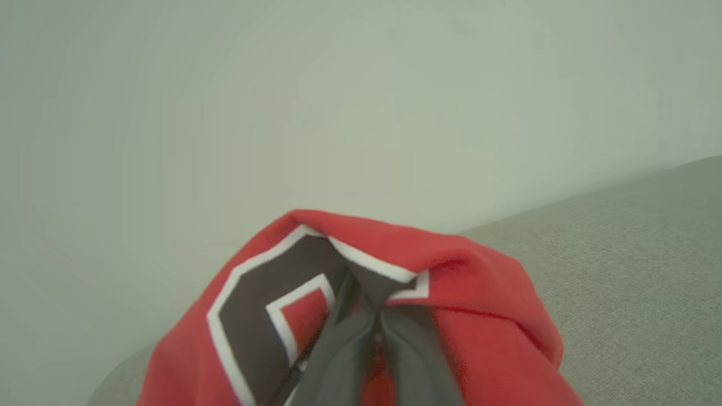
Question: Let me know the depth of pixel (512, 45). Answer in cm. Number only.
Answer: 40.2

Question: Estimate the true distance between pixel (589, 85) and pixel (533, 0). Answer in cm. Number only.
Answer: 13.4

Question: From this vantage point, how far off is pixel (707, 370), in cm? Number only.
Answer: 21.0

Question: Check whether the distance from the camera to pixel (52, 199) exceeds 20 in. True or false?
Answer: false

